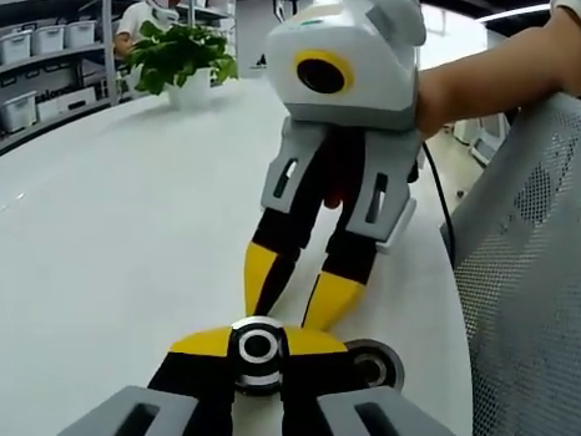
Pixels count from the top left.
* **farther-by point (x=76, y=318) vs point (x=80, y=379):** 3.5 cm.
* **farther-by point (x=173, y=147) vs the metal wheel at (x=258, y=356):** 29.7 cm.
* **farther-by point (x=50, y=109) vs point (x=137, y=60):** 81.4 cm.
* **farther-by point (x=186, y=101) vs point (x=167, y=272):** 52.8 cm.
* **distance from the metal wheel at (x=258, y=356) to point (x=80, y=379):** 11.2 cm.
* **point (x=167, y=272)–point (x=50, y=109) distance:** 244.3 cm.
